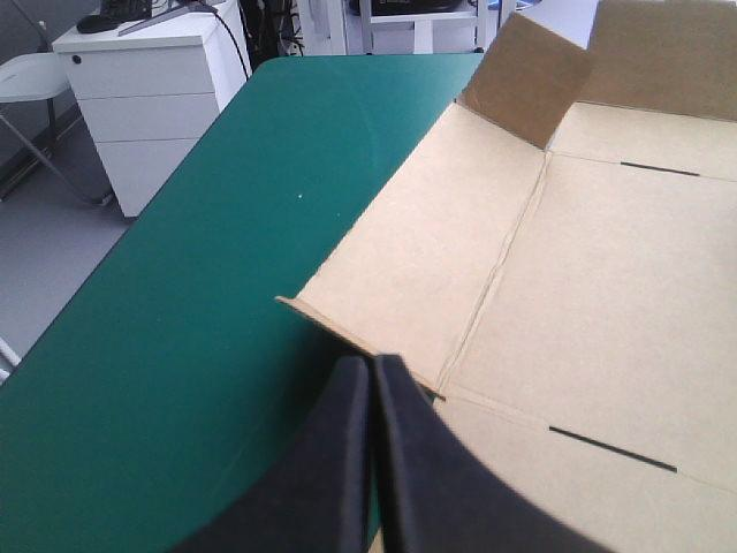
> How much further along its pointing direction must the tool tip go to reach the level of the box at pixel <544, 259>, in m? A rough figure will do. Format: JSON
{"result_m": 0.19}
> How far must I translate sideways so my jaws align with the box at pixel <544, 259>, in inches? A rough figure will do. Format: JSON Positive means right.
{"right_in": 4}
